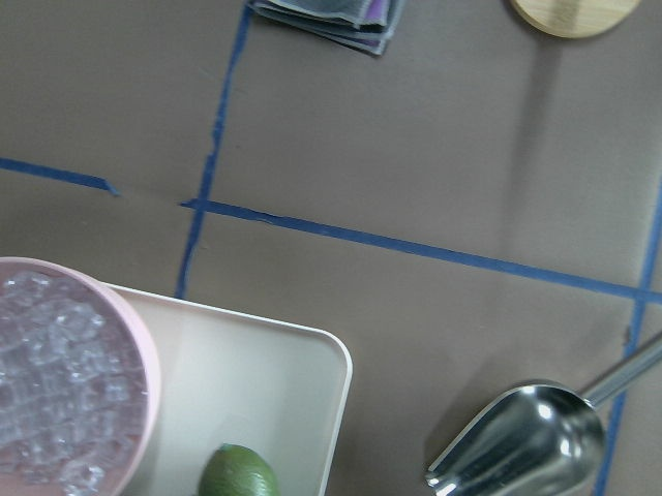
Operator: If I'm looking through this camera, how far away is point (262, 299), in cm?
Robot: 43.0 cm.
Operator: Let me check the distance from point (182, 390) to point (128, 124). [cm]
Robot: 24.4 cm.
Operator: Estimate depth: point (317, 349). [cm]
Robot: 42.5 cm.
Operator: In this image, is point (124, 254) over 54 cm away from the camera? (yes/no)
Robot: No.
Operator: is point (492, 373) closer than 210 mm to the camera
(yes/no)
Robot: No.
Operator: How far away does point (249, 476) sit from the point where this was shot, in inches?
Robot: 15.0 in.
